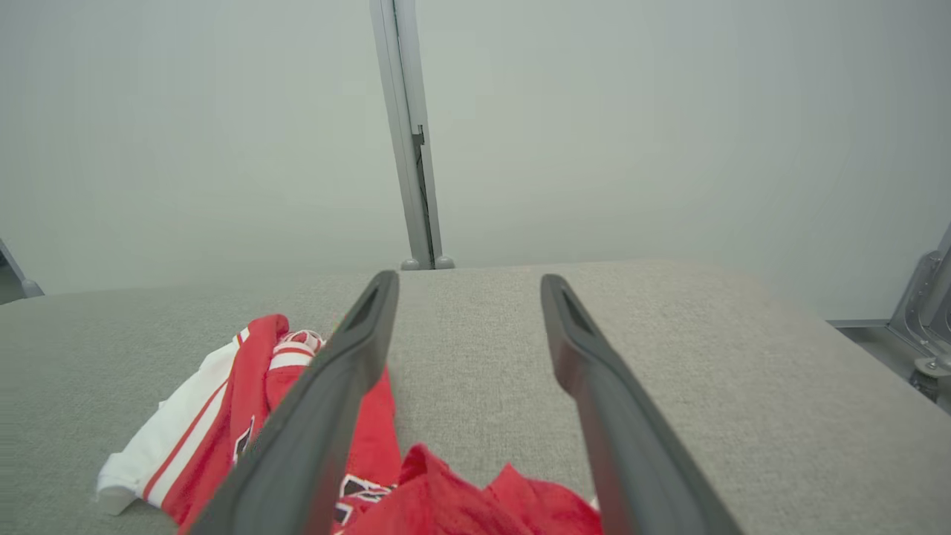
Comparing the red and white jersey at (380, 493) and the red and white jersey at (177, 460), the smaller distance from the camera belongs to the red and white jersey at (380, 493).
